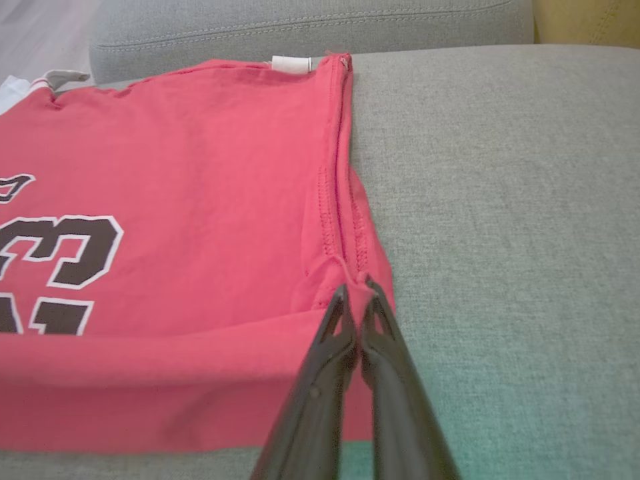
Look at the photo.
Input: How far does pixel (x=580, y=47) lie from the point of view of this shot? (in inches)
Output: Maybe 10.2 inches.
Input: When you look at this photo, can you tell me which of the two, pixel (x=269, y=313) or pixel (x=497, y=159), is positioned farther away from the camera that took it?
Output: Pixel (x=497, y=159) is farther.
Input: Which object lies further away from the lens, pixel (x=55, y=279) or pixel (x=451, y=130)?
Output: Pixel (x=451, y=130) is further away.
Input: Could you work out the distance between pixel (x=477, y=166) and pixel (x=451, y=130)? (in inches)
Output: Somewhere around 1.3 inches.
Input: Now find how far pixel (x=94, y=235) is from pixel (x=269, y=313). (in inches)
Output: Just about 4.3 inches.
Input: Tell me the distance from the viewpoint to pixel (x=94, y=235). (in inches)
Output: That's 7.2 inches.
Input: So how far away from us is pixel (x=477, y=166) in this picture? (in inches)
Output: Pixel (x=477, y=166) sits about 7.1 inches away.
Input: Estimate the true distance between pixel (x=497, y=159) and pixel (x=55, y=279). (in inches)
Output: Approximately 9.5 inches.
